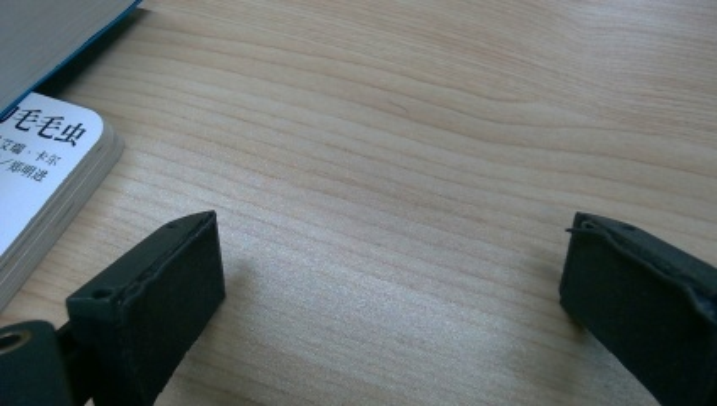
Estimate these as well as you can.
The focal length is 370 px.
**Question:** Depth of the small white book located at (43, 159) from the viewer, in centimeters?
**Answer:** Measured from the camera, the small white book located at (43, 159) is 10.4cm away.

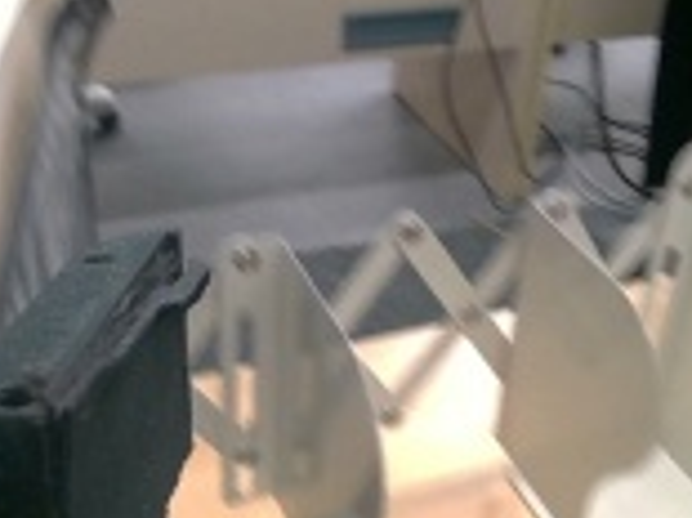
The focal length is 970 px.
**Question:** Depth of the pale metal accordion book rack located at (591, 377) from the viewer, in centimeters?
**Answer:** Measured from the camera, the pale metal accordion book rack located at (591, 377) is 38.4cm away.

